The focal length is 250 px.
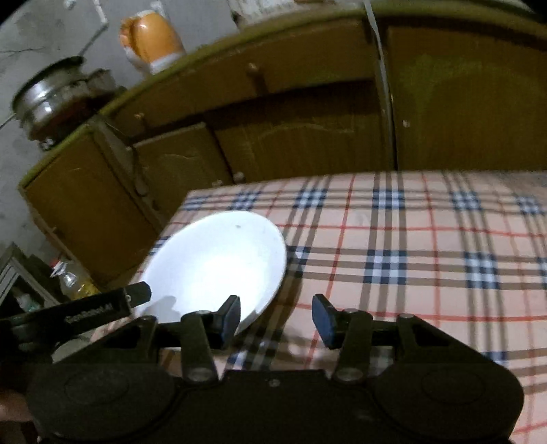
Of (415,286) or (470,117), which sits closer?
(415,286)

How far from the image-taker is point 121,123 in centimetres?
57.2

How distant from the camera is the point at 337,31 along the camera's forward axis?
0.266 m

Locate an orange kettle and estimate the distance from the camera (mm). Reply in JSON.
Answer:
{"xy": [154, 38], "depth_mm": 467}

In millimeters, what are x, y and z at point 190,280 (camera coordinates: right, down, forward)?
(-84, 41, 247)

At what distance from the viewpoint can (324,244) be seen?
260 millimetres

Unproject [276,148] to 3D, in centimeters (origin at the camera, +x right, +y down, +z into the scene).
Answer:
(0.6, -18.3, 48.9)

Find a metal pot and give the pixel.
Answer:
(51, 99)

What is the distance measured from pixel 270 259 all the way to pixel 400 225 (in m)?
0.142

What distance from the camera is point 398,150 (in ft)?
1.275

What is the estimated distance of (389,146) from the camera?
0.392 meters

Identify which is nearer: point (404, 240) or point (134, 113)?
point (404, 240)

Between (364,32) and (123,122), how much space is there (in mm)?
629

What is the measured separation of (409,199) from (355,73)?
209 mm

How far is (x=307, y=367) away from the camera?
177mm

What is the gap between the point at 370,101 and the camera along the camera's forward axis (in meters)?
0.349

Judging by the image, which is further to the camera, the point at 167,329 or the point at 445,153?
the point at 445,153

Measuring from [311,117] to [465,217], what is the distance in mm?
306

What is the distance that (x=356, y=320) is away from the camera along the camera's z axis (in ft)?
0.275
